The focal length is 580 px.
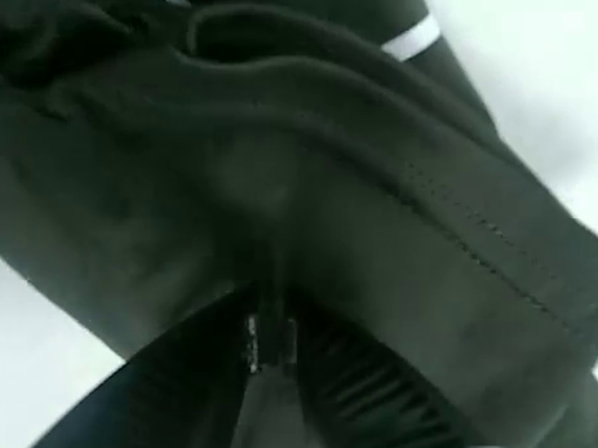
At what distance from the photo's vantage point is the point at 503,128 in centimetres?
13.3

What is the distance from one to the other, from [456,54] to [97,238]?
0.298 feet

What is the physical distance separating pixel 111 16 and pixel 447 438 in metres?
0.100

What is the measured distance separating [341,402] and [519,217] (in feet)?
0.201

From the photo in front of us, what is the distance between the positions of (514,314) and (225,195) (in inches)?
2.84

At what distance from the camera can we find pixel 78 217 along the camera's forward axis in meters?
0.134

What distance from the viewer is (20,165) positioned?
0.129 metres

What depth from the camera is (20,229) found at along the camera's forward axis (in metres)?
0.134

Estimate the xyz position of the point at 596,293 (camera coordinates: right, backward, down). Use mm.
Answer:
(68, -132, 16)

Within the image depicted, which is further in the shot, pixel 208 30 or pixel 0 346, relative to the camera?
pixel 0 346

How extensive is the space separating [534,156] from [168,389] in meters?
0.096

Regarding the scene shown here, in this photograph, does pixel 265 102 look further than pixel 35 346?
No

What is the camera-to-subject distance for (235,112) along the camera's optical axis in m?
0.124

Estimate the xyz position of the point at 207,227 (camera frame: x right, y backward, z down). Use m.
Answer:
(-0.021, -0.135, 0.001)

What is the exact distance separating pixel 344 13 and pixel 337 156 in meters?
0.029

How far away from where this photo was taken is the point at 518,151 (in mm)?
135

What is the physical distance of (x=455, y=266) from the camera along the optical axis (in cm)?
13.2

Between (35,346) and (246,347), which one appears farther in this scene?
(35,346)

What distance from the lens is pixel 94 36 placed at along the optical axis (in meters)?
0.120

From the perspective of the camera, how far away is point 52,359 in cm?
15.2

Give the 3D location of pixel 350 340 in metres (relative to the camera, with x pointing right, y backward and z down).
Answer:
(0.010, -0.113, 0.023)
